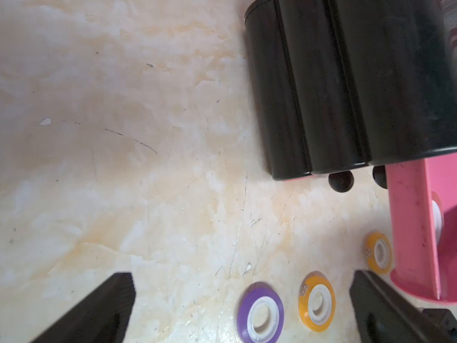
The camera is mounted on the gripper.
Compute the displacement from the fingertips to the purple tape roll in the end-effector frame.
A) right by 20 millimetres, up by 178 millimetres, forward by 70 millimetres
B) right by 20 millimetres, down by 178 millimetres, forward by 70 millimetres
B

